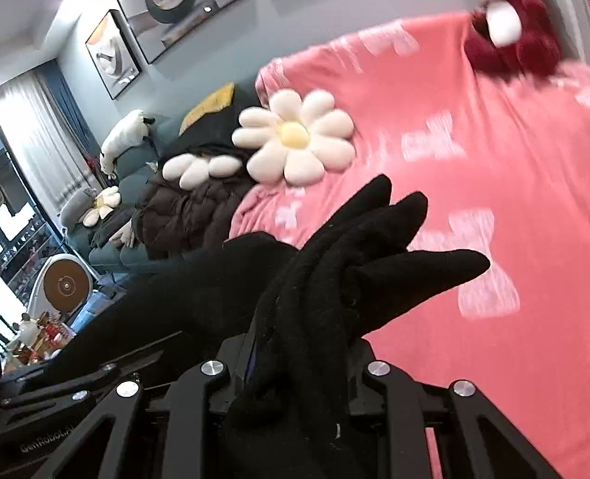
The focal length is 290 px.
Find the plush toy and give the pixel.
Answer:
(505, 18)

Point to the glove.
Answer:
(343, 273)

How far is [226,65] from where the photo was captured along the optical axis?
56.31 inches

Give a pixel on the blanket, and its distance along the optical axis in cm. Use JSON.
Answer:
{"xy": [529, 227], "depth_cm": 44.0}

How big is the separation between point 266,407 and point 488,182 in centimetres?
75.4

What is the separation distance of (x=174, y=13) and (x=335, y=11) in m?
0.997

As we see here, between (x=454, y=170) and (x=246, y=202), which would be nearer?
(x=454, y=170)

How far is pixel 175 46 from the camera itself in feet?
4.687

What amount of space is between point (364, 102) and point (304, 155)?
366 mm

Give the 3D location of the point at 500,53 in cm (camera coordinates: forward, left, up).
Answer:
(70.9, -77.8, 71.2)

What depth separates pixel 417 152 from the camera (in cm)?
90.6

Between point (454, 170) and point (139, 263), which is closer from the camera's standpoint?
point (454, 170)

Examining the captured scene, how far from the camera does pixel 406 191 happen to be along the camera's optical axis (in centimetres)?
71.7

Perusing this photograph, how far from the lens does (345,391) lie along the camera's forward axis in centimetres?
7.7

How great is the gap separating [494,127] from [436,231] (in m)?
0.558

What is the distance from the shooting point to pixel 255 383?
0.082 meters

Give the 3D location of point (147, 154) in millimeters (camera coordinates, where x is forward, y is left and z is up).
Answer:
(1910, 1117, 645)

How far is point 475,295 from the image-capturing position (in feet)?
1.288

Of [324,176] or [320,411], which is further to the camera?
[324,176]

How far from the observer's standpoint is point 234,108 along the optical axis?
1.248m
